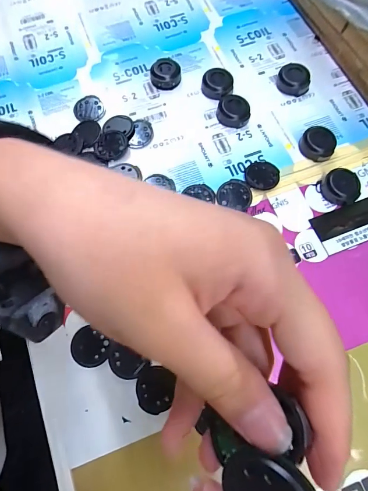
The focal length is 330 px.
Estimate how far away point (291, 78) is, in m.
0.315
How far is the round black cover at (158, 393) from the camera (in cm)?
23.1
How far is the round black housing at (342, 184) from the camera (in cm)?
27.8
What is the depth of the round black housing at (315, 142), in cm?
29.2
